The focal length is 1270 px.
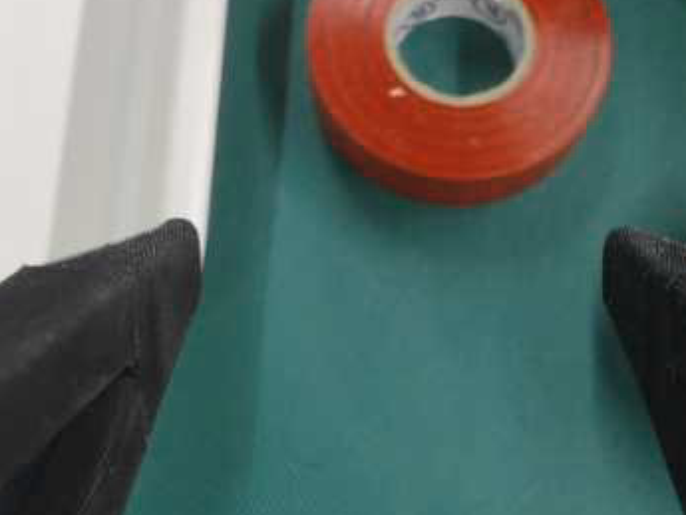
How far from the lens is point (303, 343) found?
30.0 centimetres

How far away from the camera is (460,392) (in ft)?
0.974

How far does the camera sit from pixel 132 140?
0.313 metres

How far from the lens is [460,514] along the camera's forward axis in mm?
288

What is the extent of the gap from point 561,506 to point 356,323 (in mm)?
63

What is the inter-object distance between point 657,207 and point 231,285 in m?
0.107

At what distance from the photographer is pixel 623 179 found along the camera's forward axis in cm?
31.4

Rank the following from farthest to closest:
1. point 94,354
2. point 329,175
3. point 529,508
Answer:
point 329,175, point 529,508, point 94,354

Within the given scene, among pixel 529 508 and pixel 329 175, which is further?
pixel 329 175

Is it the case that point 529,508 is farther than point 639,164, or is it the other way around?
point 639,164

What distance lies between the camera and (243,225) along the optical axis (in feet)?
1.011

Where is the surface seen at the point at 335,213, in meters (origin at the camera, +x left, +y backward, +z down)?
(0.002, -0.310, -0.011)

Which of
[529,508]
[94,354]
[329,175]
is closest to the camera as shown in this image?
[94,354]

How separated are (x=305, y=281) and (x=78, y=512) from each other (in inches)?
6.86

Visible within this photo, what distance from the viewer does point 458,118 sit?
11.75 inches

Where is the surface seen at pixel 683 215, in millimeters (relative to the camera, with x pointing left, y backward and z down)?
(-84, -312, -10)

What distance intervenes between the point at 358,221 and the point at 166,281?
0.160 meters

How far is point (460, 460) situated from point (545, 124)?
81 mm

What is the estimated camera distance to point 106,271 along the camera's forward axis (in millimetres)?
137

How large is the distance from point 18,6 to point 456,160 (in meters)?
0.121

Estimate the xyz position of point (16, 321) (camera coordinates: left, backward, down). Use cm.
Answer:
(3.0, -11.9, 0.6)

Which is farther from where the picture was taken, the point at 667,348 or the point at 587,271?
the point at 587,271

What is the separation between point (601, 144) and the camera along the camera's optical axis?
0.317 meters
